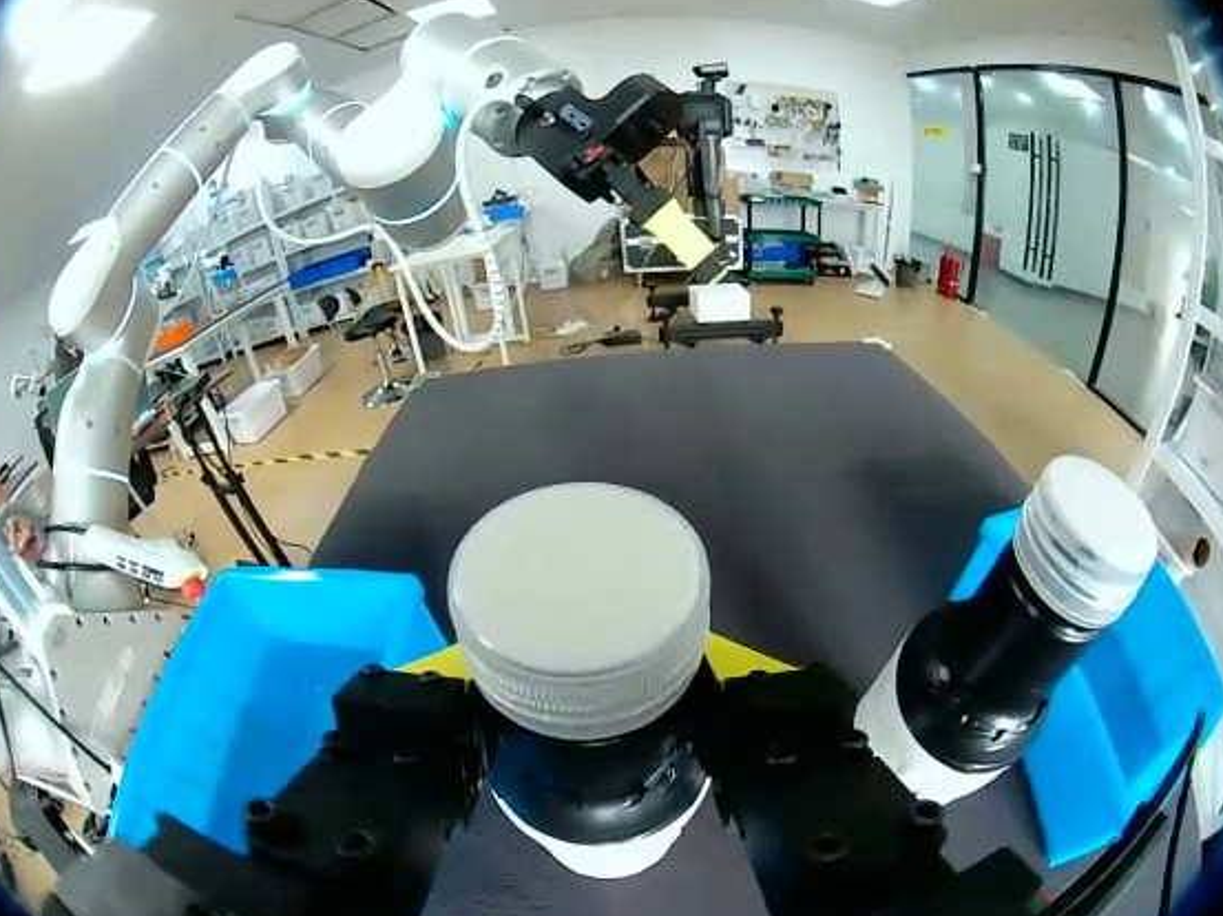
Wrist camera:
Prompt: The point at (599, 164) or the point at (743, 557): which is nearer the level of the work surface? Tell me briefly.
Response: Of the point at (599, 164) and the point at (743, 557), the point at (743, 557) is lower.

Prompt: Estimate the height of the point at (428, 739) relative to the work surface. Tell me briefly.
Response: Measured up from the work surface, the point at (428, 739) is at 17.3cm.

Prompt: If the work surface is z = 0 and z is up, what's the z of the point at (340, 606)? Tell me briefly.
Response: The point at (340, 606) is 5.0cm above the work surface.

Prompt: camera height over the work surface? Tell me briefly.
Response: The lens's height over the work surface is 24.8cm.

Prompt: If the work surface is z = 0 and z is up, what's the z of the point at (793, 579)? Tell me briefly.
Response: Measured up from the work surface, the point at (793, 579) is at 0.0cm.

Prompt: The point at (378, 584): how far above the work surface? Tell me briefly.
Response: Measured up from the work surface, the point at (378, 584) is at 7.0cm.

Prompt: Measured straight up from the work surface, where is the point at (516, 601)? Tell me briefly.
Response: Measured up from the work surface, the point at (516, 601) is at 18.9cm.

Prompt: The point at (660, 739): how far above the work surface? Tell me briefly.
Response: Measured up from the work surface, the point at (660, 739) is at 15.5cm.

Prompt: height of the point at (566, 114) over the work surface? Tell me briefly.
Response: Measured up from the work surface, the point at (566, 114) is at 29.5cm.

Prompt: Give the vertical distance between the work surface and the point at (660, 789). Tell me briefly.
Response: The point at (660, 789) is 14.2cm above the work surface.

